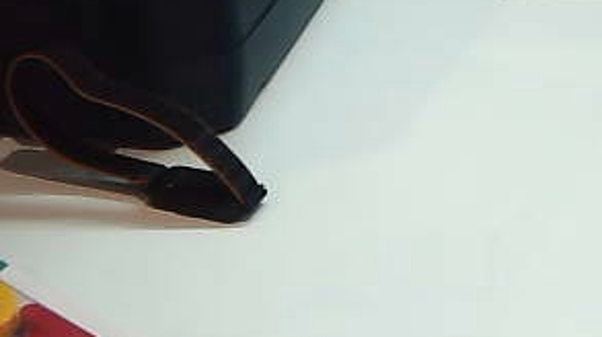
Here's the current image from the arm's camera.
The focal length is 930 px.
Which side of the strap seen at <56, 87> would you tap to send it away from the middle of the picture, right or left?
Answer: right
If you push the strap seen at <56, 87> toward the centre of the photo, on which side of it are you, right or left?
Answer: left
